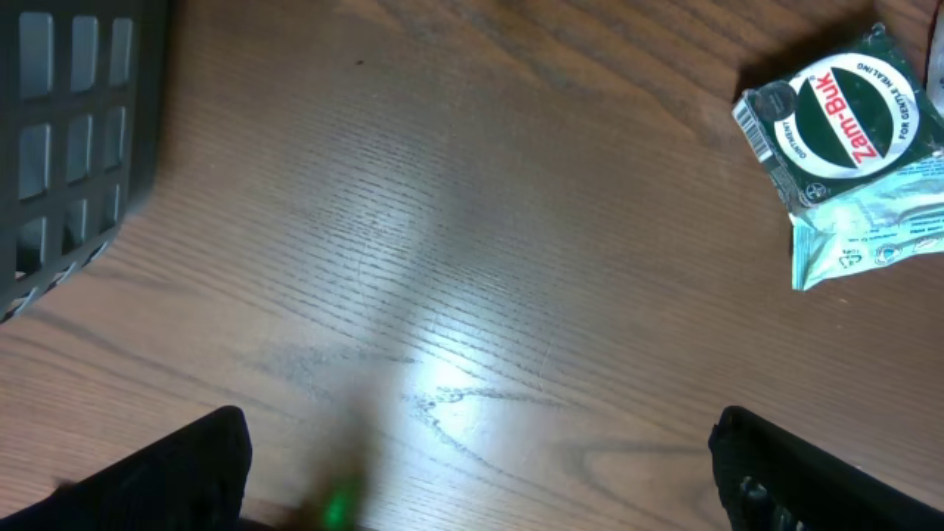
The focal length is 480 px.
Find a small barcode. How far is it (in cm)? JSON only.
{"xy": [748, 124], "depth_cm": 23.0}
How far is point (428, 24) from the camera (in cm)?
23.4
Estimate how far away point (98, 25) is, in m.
0.18
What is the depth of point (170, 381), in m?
0.32
